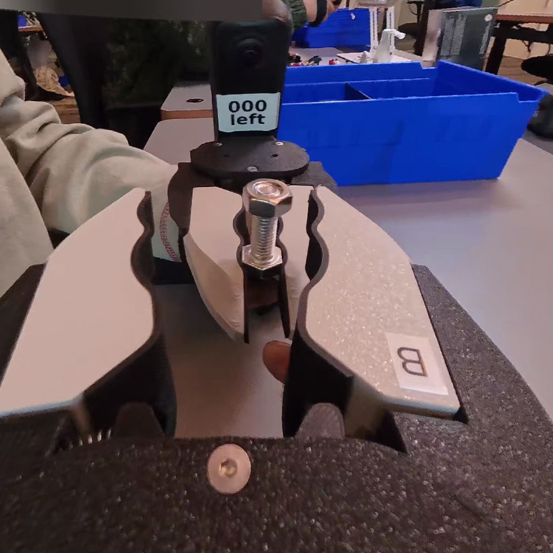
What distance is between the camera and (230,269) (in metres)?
0.15

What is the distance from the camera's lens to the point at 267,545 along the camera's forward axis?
50 millimetres

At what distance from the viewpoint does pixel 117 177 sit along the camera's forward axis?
0.944 feet

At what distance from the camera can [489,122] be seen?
15.49 inches

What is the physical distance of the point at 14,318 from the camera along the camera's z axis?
0.07 metres

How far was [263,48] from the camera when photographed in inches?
7.16

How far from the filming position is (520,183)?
0.44 meters

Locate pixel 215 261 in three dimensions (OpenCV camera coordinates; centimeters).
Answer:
(-2.6, -0.8, 15.0)

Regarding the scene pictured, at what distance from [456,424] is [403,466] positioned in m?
0.02

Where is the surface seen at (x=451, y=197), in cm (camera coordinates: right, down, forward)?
(18.7, -9.3, 41.8)

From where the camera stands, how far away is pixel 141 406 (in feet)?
0.20

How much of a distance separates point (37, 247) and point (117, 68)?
2.434 feet

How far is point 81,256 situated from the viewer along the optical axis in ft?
0.29

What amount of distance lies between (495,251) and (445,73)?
0.33m

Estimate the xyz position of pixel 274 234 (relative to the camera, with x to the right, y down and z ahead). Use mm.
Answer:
(-2, -18, 141)

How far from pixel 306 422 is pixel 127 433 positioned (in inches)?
1.11
